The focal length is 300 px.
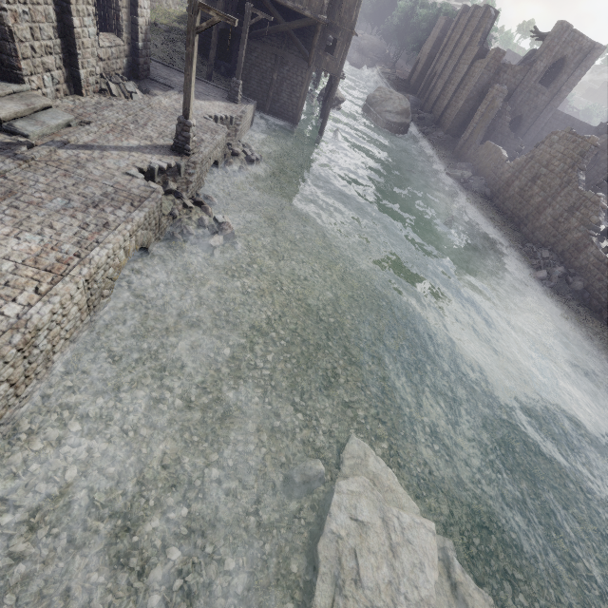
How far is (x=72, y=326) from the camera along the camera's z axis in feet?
22.8

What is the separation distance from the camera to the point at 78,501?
18.5ft

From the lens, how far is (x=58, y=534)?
5281 mm

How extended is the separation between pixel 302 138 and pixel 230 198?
47.0ft

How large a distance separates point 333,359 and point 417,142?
37831 mm

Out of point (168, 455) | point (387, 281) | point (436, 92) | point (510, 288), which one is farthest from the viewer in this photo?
point (436, 92)

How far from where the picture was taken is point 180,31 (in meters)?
26.2

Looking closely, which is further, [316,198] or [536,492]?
[316,198]

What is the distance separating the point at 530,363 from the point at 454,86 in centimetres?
4163

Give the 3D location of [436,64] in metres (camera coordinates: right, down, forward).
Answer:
(21.43, -38.79, 49.16)

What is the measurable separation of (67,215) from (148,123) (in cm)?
773

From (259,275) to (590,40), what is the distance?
46857 mm

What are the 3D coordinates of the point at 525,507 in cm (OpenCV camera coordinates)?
(673, 618, 922)

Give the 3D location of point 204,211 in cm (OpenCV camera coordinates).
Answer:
(-410, -383, 1255)

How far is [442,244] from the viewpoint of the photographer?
20.9m

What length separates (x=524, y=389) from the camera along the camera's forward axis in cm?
1303

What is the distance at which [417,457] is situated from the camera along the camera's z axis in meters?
9.11

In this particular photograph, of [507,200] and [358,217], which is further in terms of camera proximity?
[507,200]

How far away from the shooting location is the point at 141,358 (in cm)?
787

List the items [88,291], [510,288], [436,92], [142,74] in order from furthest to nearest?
1. [436,92]
2. [510,288]
3. [142,74]
4. [88,291]

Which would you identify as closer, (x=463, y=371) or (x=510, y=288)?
(x=463, y=371)

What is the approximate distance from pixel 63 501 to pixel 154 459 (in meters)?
1.57

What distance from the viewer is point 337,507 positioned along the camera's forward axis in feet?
23.0
